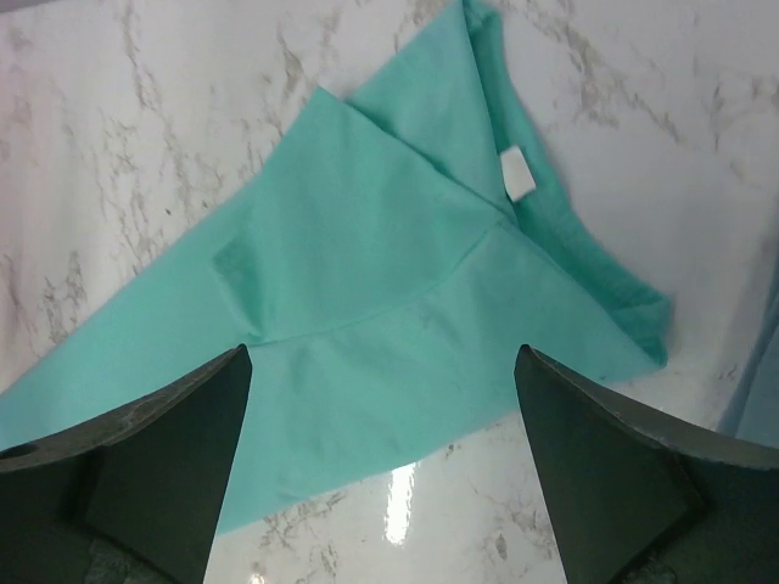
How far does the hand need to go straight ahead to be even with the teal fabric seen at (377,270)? 11.0 cm.
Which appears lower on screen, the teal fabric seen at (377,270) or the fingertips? The fingertips.
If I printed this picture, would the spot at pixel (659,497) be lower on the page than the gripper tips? Yes.
